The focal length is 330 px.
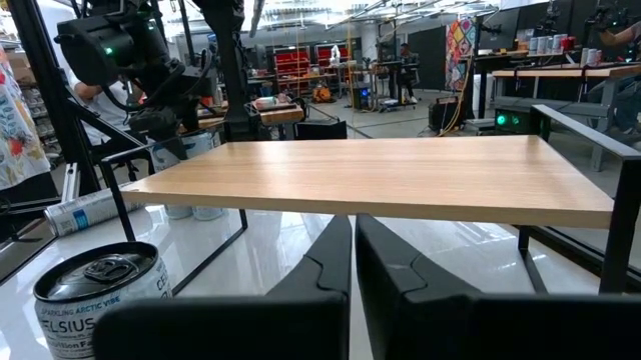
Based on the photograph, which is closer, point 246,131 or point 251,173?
point 251,173

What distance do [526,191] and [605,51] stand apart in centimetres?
365.0

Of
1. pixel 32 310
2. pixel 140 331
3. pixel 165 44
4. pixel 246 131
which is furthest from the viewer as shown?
pixel 246 131

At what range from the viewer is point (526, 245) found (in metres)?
0.41

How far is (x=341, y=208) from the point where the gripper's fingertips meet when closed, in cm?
14.0

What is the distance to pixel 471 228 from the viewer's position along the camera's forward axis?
47.7 centimetres

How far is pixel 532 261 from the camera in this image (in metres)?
0.38

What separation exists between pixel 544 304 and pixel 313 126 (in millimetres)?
2952

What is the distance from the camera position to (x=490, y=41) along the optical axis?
372.2 centimetres

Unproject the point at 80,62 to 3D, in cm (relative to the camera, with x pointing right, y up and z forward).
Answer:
(-29.3, 14.1, 39.4)

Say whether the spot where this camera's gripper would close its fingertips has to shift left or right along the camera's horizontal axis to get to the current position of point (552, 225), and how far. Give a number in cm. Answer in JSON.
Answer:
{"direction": "right", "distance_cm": 13.8}

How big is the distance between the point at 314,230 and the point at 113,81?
1.134 feet

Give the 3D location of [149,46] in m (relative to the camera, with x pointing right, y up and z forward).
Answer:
(-0.240, 0.185, 0.455)

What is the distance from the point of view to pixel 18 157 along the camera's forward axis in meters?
2.73

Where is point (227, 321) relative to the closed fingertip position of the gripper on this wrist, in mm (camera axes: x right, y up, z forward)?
(-21, 2, -73)

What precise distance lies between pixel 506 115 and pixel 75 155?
3.59m

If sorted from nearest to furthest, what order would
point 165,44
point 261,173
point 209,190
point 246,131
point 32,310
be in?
point 209,190, point 261,173, point 32,310, point 165,44, point 246,131

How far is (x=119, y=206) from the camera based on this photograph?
32.6cm

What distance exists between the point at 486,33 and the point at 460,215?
4298mm

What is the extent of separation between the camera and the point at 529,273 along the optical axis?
14.46 inches

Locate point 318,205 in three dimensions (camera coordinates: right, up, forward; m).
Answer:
(-0.001, -0.022, 0.255)

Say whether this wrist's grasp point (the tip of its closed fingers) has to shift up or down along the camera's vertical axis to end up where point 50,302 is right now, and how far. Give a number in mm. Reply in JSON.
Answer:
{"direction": "down", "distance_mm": 80}

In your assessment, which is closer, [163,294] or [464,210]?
[464,210]

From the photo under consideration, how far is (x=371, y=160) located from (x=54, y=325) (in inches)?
12.28

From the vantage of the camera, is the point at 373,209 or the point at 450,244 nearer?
the point at 373,209

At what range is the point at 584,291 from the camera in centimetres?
33.2

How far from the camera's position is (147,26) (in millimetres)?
444
